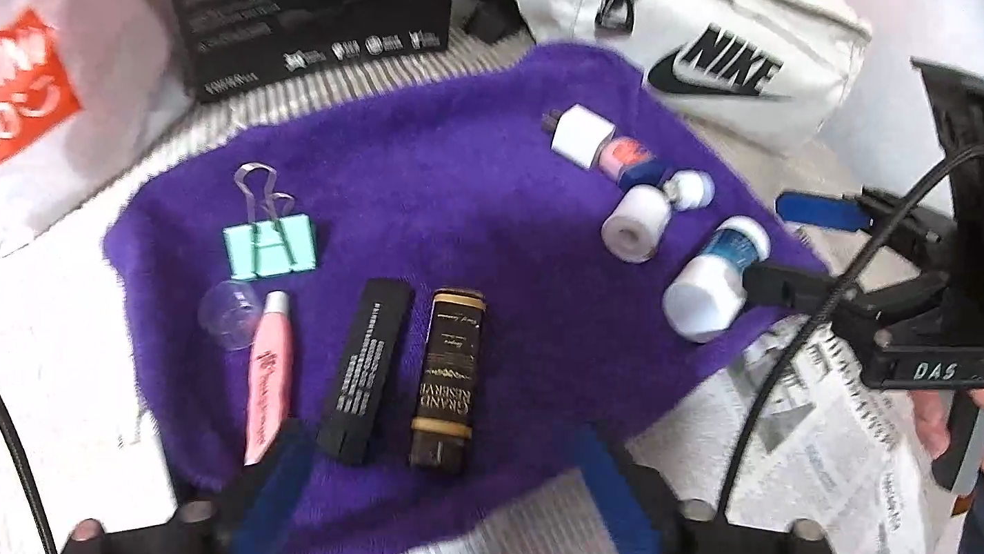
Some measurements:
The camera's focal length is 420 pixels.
the brown-gold tube seen at <451, 365> measured width ... 0.022 meters
dist the green binder clip seen at <274, 247> to the brown-gold tube seen at <451, 365> ... 0.099 meters
depth reading for the brown-gold tube seen at <451, 365> ... 0.167 meters
